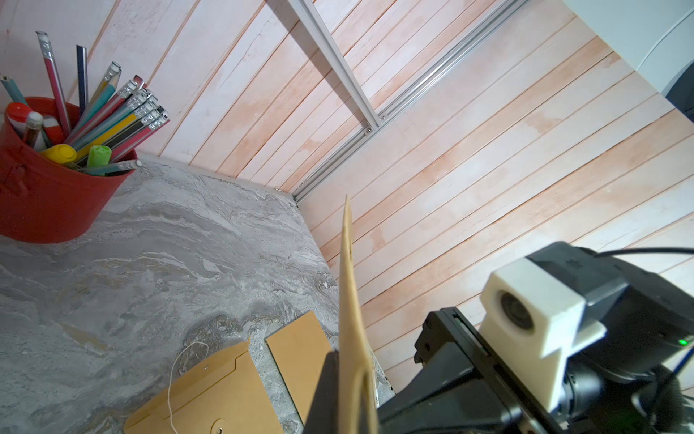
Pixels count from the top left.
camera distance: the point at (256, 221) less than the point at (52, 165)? no
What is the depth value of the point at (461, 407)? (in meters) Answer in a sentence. In camera coordinates, the point at (461, 407) has a depth of 0.138 m.
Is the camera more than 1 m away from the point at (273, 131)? no
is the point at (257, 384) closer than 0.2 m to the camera no
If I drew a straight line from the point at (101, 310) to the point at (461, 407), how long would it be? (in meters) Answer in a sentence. distance from the point at (101, 310) to the point at (461, 407) is roughly 0.370 m
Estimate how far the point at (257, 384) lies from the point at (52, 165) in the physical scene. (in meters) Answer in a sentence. A string stretched from the point at (52, 165) to the point at (257, 384) would measure 0.348 m.
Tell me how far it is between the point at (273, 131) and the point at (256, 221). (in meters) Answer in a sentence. The direct distance between the point at (273, 131) and the point at (256, 221) works out to 0.222 m.
